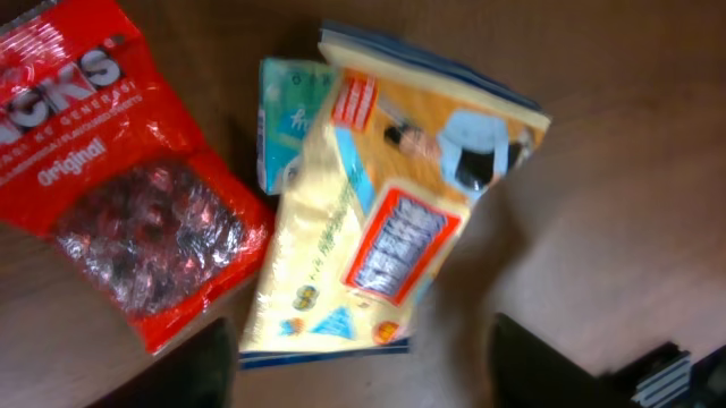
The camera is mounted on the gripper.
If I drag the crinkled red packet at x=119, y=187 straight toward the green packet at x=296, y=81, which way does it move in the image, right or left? Right.
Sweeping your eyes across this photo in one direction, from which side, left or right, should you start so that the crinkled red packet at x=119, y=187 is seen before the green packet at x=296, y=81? Left.
